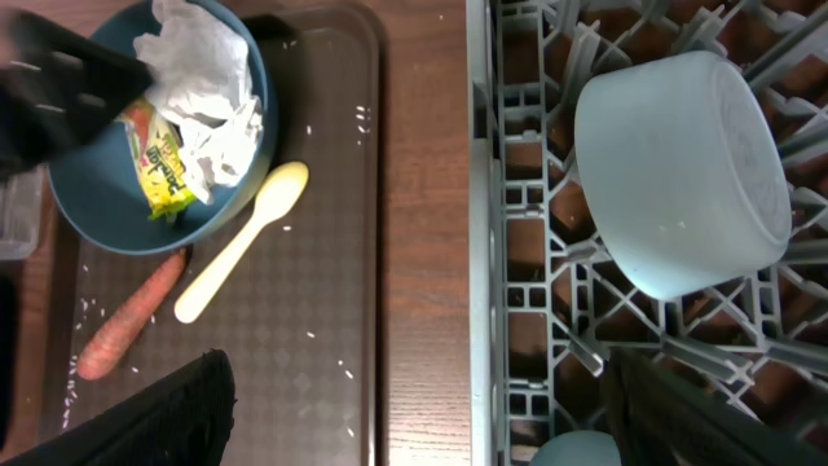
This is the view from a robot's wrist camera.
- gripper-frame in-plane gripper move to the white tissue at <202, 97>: 153 millimeters left and 33 millimeters up.
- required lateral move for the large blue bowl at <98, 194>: Left.
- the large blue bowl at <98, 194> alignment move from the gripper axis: 258 millimeters left and 44 millimeters down.
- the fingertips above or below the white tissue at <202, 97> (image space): Below.
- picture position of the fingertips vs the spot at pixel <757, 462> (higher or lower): Higher.
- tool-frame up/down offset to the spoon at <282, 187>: 33 millimeters down.
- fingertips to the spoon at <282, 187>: 259 millimeters.
